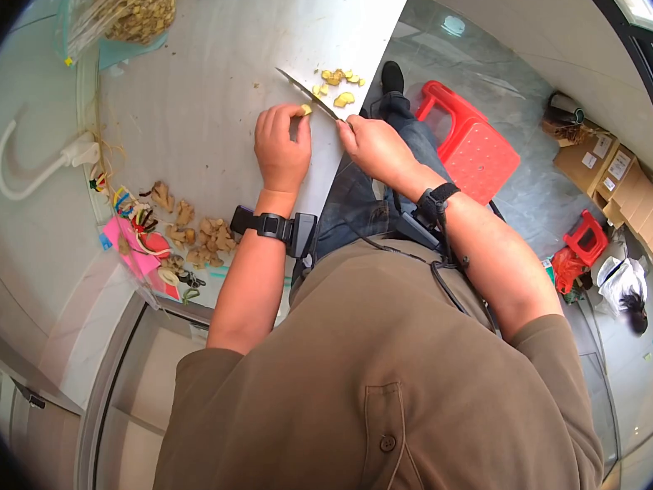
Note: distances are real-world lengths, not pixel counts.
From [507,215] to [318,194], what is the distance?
1.556 meters

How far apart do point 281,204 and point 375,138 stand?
0.571ft

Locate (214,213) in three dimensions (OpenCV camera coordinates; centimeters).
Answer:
(-25.1, -6.9, 53.0)

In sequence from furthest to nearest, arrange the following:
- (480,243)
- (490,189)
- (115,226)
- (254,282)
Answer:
(490,189) → (115,226) → (254,282) → (480,243)

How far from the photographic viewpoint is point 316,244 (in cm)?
53.4

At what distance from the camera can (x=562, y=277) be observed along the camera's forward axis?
165.7 cm

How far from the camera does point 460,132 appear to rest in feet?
2.296

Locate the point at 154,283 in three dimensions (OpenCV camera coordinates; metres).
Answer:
(-0.607, 0.136, 0.751)

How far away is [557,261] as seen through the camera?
1695 mm

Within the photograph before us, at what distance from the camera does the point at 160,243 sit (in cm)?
61.1

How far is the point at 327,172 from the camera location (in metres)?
0.452

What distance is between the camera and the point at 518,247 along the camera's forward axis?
23.9 cm

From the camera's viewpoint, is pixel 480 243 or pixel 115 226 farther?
pixel 115 226

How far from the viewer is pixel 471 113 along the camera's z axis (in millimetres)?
689

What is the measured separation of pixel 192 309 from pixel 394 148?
2.795ft

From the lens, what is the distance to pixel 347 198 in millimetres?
627

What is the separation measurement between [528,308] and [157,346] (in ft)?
3.956

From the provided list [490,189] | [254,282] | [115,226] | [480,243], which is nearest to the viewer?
[480,243]

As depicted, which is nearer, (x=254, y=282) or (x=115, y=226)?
(x=254, y=282)

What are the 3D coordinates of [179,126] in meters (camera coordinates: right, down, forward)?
(-0.290, -0.227, 0.400)

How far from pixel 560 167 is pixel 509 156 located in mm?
1024

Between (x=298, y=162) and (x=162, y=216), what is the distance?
0.413 metres
